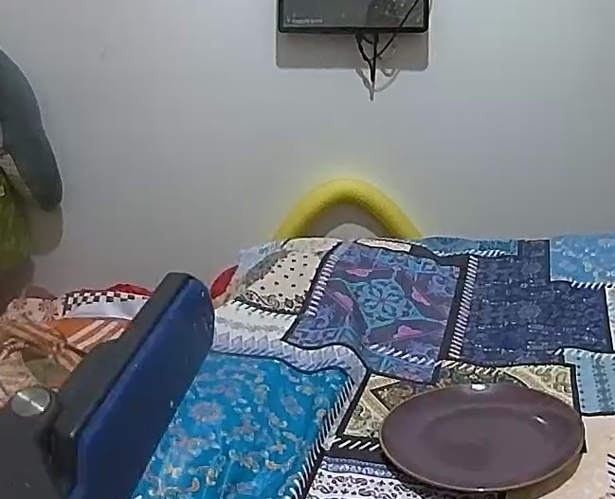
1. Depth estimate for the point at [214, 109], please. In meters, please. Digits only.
1.59
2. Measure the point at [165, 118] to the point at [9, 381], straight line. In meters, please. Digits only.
0.97
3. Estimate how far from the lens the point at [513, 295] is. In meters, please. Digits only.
0.80
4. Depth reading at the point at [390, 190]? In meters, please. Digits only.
1.63
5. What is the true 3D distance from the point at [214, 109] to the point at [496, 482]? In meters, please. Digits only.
1.34
